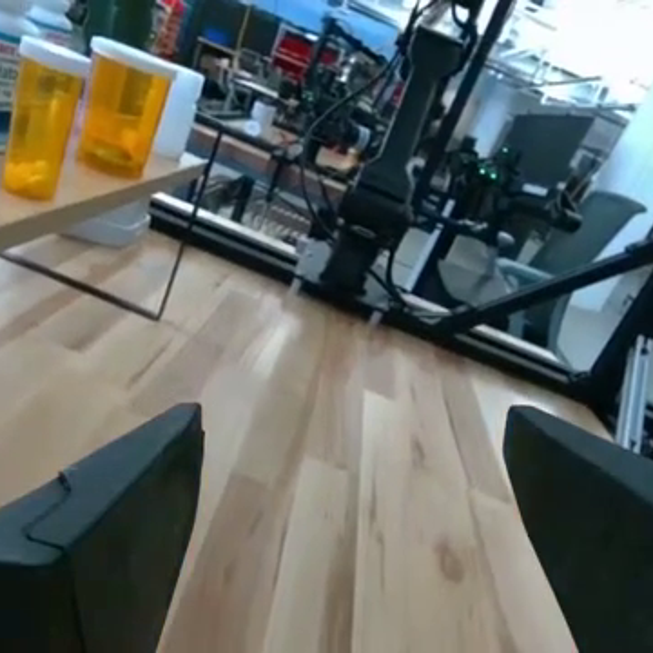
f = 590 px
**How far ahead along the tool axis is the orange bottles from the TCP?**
Along where the gripper points, the separation between its tips and the orange bottles is 155 mm.

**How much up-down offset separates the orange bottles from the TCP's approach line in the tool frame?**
In the wrist camera image, the vertical offset of the orange bottles from the gripper's pointing line is 56 mm up.

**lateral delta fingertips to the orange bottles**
The arm's lateral step to align the jaws with the orange bottles is 118 mm to the left.

